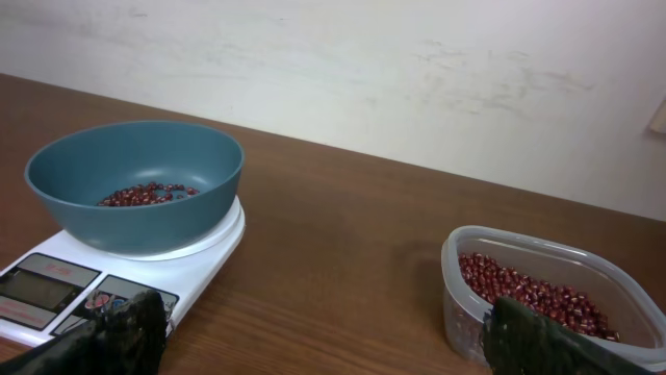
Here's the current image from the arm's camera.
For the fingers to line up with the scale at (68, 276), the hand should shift 21.6 centimeters to the left.
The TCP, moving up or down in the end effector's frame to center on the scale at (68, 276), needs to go 11.0 centimeters down.
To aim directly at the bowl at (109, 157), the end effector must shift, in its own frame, down.
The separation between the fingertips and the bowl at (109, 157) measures 34.4 centimeters.
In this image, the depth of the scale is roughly 27.5 centimeters.
